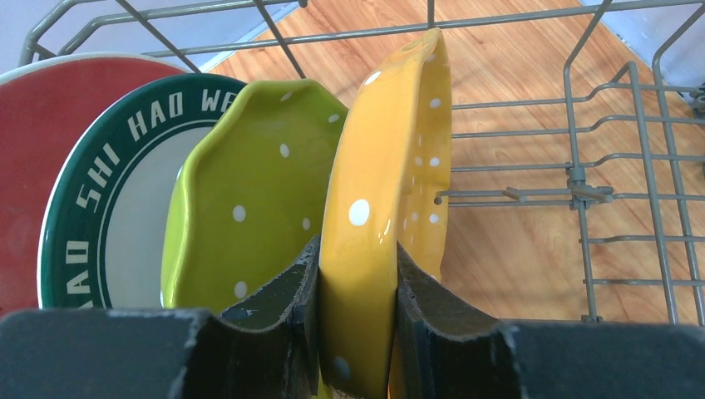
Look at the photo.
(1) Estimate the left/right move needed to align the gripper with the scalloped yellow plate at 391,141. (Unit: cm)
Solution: 1.1 centimetres to the right.
